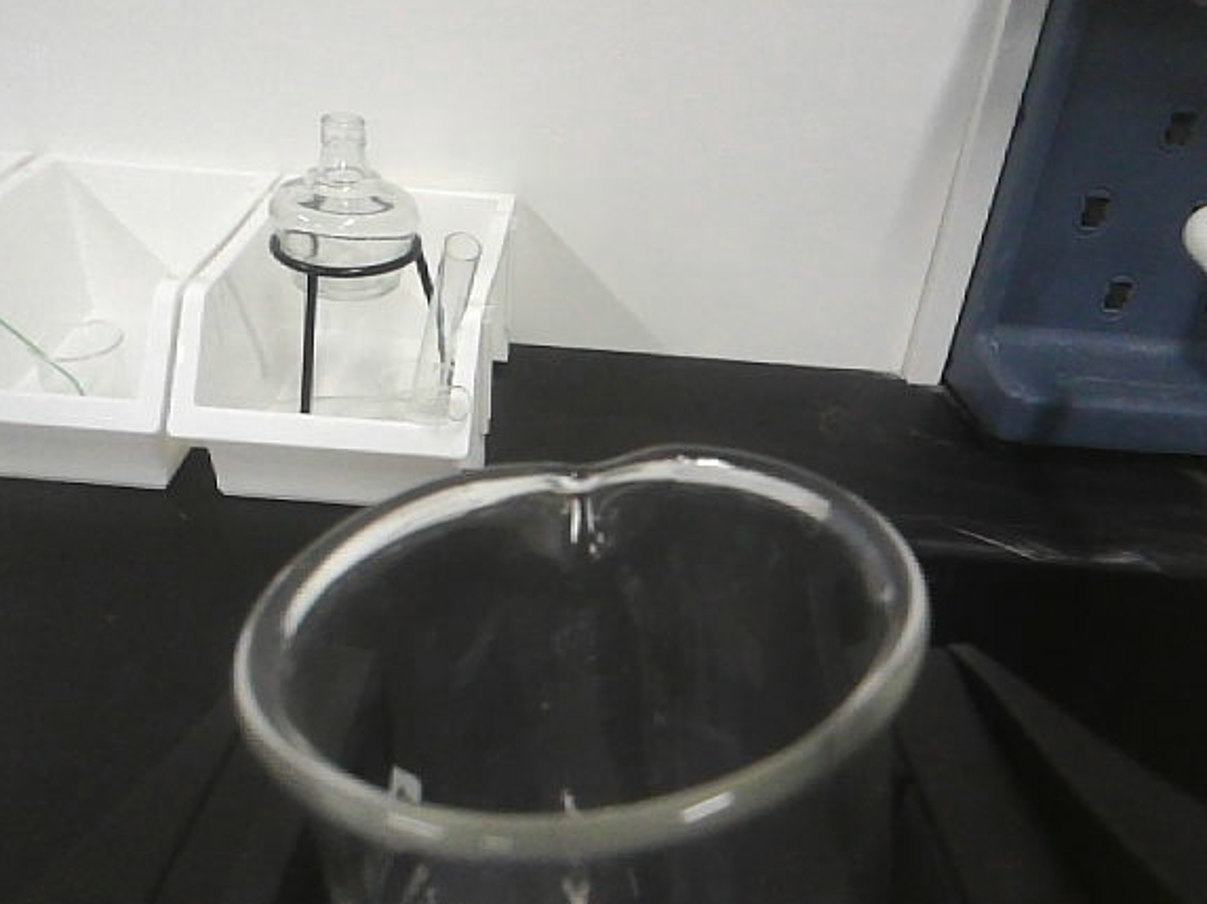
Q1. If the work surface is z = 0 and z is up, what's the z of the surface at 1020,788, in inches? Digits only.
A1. 11.2

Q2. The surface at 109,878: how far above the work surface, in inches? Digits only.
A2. 11.2

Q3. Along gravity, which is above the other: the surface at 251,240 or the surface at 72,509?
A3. surface at 251,240

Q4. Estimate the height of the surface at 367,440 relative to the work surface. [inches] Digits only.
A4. 2.3

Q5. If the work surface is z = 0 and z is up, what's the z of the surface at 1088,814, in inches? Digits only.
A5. 11.5

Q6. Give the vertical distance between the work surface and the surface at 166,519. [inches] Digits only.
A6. 0.0

